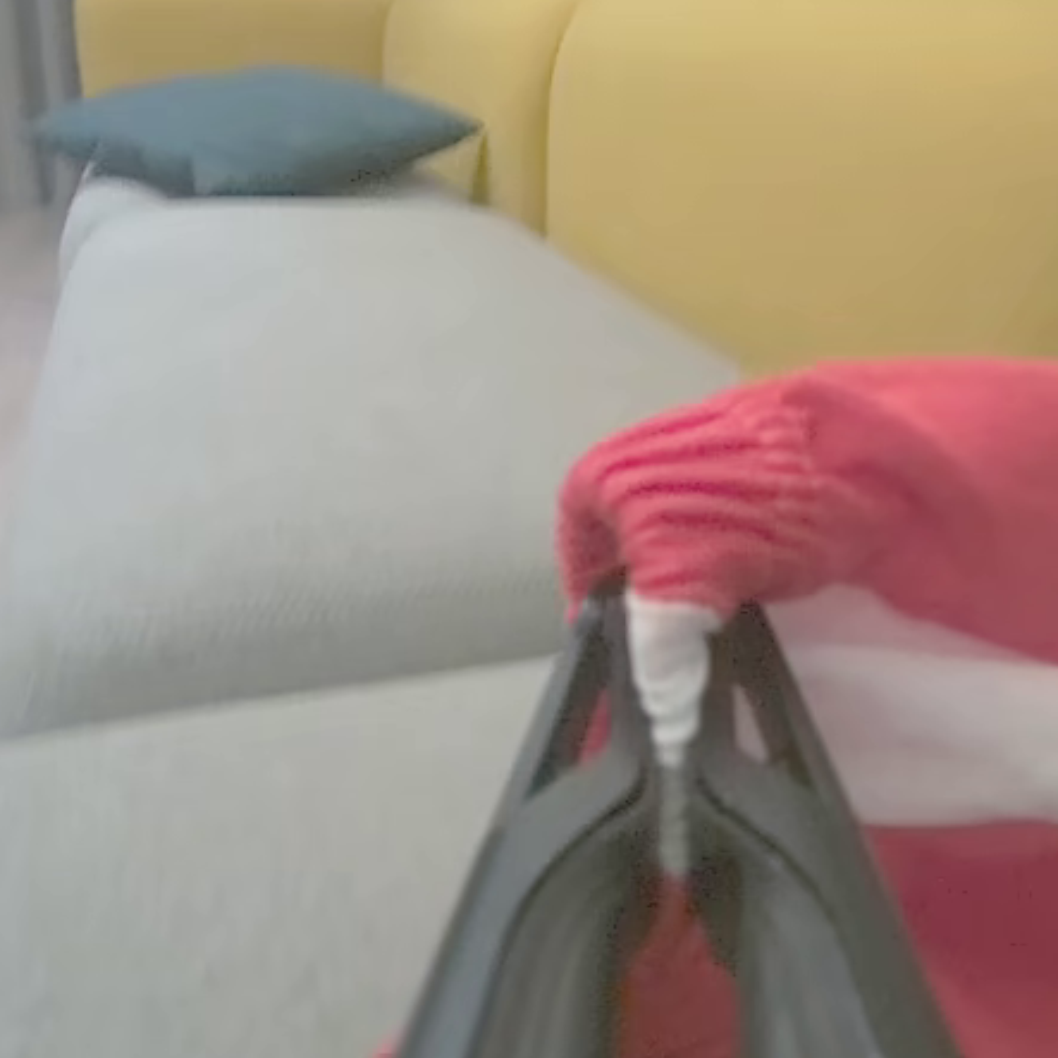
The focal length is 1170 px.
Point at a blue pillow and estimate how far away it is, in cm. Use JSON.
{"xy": [266, 130], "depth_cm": 157.3}
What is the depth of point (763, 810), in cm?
7.6
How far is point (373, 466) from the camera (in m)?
0.676
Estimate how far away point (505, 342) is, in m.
0.918
